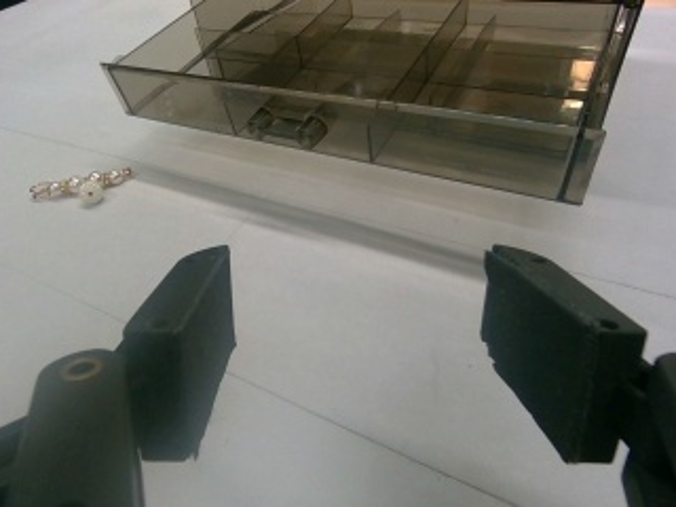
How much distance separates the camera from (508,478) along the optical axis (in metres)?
0.131

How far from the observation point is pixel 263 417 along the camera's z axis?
150 millimetres

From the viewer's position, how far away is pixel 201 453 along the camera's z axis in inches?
5.62

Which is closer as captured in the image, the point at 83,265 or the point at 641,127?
the point at 83,265

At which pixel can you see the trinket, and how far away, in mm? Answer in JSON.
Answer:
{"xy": [83, 189], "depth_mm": 243}

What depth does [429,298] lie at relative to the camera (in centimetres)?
17.9

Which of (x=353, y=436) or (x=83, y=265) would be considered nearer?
(x=353, y=436)

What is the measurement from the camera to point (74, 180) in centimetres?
24.9

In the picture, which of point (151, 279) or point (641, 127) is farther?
point (641, 127)

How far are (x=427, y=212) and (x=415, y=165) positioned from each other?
36 millimetres

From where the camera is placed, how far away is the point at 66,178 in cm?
26.5

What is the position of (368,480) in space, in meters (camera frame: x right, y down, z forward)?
(0.009, 0.066, 0.133)

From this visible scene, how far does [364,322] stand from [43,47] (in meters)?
0.467

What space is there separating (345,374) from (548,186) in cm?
9.6

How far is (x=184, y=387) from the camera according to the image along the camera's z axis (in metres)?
0.070

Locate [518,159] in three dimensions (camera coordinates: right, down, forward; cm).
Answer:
(6.2, -3.2, 16.1)

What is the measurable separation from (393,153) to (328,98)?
3.3 cm

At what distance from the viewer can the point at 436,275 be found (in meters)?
0.187
